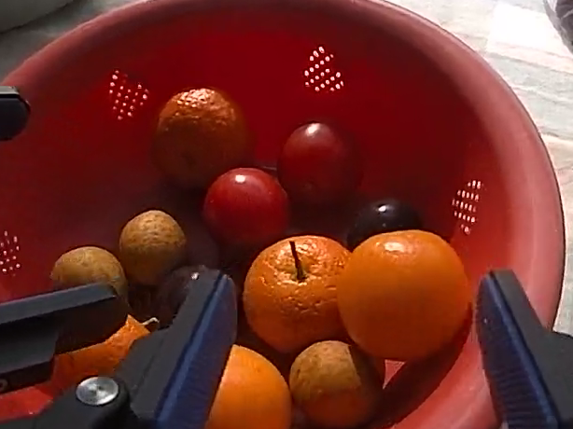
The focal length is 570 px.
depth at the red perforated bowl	7.5 inches
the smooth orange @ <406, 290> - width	1.4 inches
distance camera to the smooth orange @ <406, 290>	5.8 inches
